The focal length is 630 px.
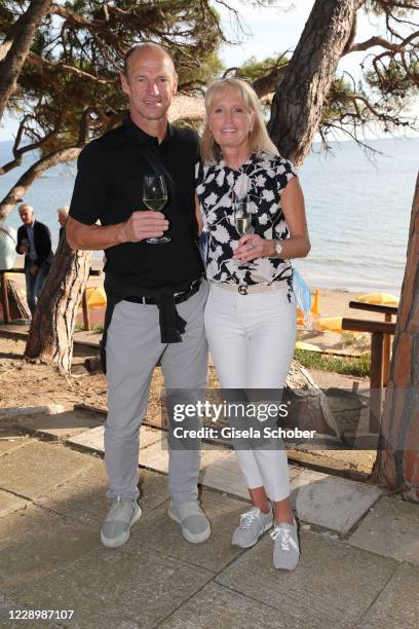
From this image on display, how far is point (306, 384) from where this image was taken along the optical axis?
4719 mm

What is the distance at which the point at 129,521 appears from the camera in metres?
2.54

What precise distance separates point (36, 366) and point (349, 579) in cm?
389

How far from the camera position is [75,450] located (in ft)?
11.1

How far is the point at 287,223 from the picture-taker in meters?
2.28

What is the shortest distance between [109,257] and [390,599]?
5.18 ft

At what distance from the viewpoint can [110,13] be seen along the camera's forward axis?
7184mm

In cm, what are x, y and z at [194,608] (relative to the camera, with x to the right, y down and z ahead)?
(-5, 98, 210)

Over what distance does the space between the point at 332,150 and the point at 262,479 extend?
7176mm

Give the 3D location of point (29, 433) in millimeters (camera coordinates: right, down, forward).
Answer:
(-1035, 681, 3631)

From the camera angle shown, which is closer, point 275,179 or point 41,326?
point 275,179

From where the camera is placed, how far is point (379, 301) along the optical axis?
1072cm

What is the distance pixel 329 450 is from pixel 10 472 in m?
2.05

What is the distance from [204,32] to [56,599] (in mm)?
6782

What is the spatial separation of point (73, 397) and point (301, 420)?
1.64 metres

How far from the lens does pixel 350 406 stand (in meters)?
5.46

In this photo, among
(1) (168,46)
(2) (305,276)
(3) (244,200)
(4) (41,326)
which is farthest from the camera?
(2) (305,276)

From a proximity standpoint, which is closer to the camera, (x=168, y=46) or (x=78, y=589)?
(x=78, y=589)

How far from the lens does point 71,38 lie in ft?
23.5

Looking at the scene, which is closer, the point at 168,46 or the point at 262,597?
the point at 262,597

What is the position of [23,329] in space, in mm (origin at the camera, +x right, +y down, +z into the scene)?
(-2333, 186, 7910)

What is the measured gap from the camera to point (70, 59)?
7258mm

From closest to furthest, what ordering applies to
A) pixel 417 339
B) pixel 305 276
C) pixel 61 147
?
pixel 417 339
pixel 61 147
pixel 305 276
